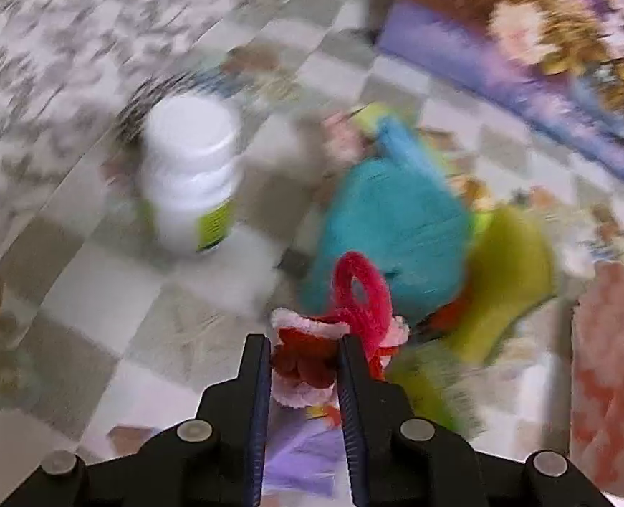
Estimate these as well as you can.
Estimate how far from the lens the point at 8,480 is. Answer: 7.4 in.
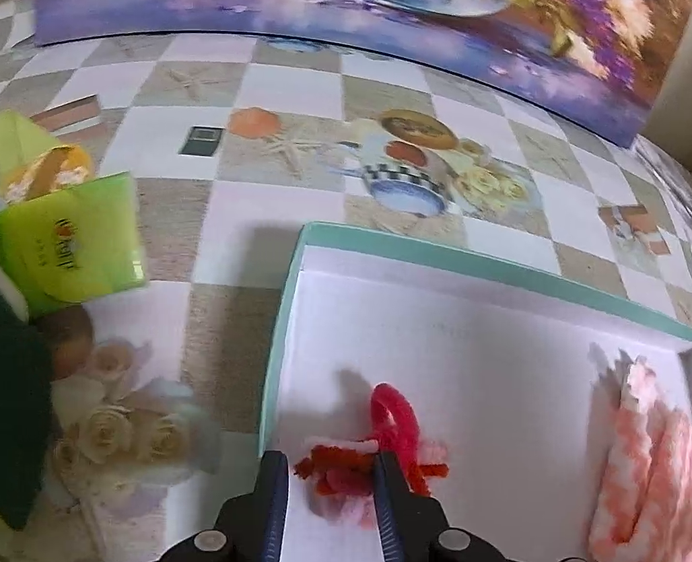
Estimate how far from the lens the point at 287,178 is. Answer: 8.2 in.
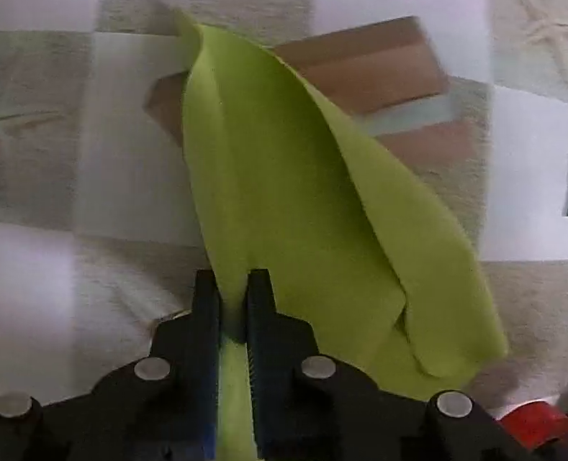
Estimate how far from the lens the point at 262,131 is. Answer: 4.7 in.
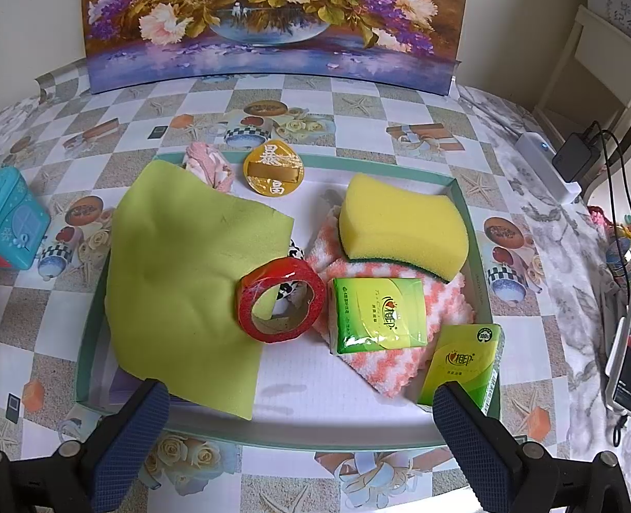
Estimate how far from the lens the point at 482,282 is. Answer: 8.9 in.
